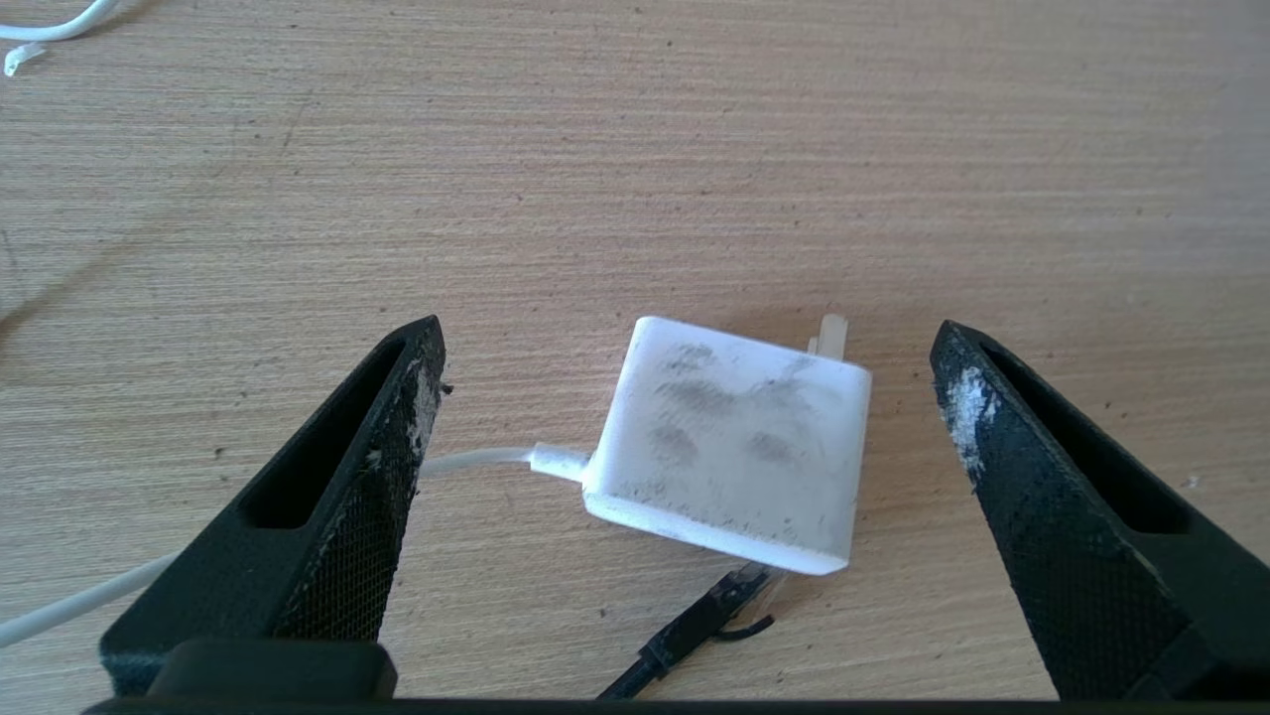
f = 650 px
Looking at the picture, what's the actual width of the white adapter near x=720, y=470? -> 5.8 centimetres
